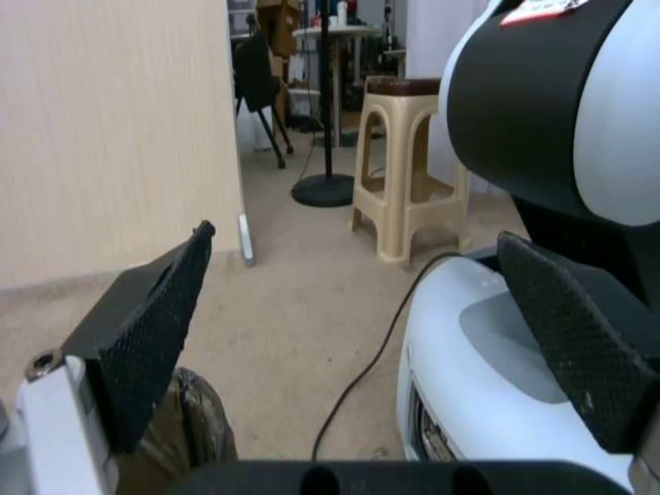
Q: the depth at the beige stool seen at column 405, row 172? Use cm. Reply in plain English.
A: The range from the camera to the beige stool seen at column 405, row 172 is 111 centimeters.
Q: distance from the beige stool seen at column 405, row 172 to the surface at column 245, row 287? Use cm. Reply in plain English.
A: A straight line from the beige stool seen at column 405, row 172 to the surface at column 245, row 287 would be 59 centimeters long.
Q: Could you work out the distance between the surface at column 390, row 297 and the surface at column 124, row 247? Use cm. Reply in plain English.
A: The distance from the surface at column 390, row 297 to the surface at column 124, row 247 is 89 centimeters.
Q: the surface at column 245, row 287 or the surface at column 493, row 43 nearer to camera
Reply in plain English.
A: The nearer to the camera, of the surface at column 245, row 287 and the surface at column 493, row 43, is the surface at column 493, row 43.
